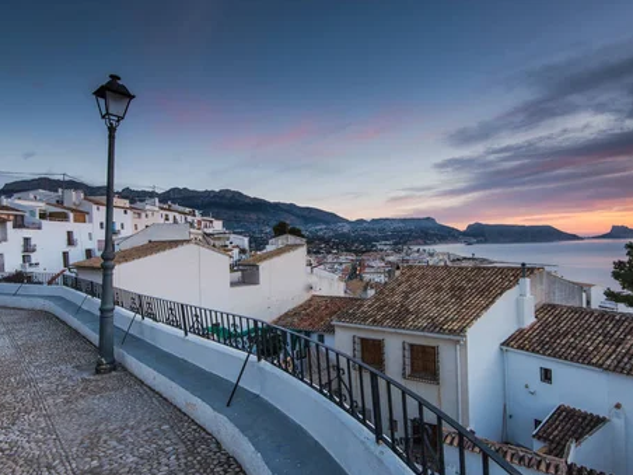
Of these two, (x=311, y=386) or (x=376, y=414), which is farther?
(x=311, y=386)

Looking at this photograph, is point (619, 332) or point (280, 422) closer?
point (280, 422)

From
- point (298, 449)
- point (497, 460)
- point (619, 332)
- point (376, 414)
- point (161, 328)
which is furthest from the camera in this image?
point (619, 332)

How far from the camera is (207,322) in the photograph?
5.91m

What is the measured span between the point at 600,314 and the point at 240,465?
1365 centimetres

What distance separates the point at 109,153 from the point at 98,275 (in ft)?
49.0

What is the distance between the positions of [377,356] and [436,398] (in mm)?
2427

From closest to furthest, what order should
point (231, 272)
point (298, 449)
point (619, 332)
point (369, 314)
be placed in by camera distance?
1. point (298, 449)
2. point (619, 332)
3. point (369, 314)
4. point (231, 272)

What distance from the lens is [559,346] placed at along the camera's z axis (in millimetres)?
11895

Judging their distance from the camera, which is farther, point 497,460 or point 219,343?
point 219,343

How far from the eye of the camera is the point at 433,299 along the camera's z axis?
47.5 ft

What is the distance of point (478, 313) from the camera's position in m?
12.4

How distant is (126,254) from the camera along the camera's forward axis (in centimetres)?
2025

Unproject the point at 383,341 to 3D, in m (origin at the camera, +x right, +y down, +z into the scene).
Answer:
(2.33, 3.61, 13.87)

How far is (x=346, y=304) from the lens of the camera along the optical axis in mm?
22024

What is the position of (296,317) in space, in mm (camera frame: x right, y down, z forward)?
(-1042, 4306, 21756)

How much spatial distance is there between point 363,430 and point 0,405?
192 inches

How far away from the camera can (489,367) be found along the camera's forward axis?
497 inches

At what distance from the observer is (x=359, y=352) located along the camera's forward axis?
14592 millimetres

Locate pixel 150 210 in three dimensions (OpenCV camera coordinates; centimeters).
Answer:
(-2371, -375, 5995)

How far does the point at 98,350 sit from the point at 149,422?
3.22 m

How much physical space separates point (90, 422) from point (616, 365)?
39.5 ft

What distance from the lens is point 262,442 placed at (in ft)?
11.0
